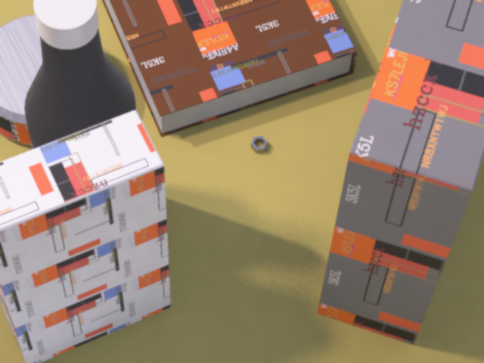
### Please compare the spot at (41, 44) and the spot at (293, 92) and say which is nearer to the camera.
the spot at (41, 44)

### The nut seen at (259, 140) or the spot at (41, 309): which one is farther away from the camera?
the nut seen at (259, 140)

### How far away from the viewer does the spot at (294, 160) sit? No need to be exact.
34 in

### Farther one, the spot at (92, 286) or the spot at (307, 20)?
the spot at (307, 20)

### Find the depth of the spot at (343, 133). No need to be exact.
35 in

